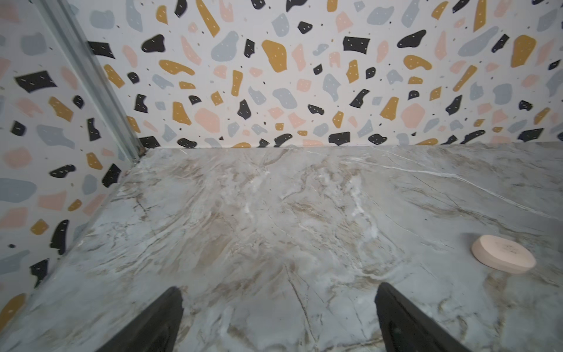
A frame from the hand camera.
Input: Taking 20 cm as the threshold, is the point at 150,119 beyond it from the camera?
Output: yes
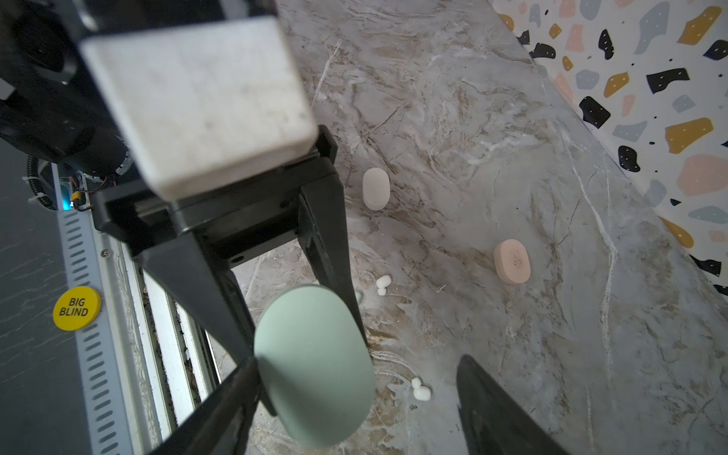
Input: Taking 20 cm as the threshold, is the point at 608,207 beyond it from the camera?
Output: yes
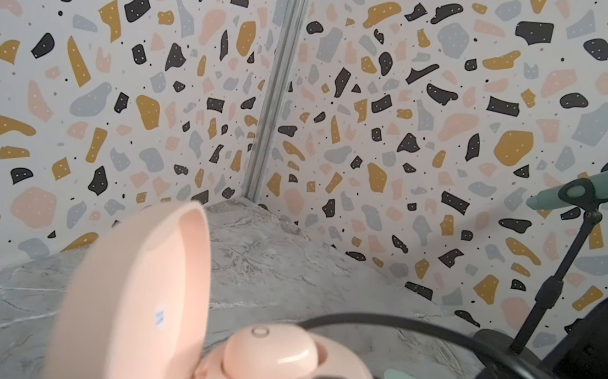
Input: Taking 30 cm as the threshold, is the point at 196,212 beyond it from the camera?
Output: no
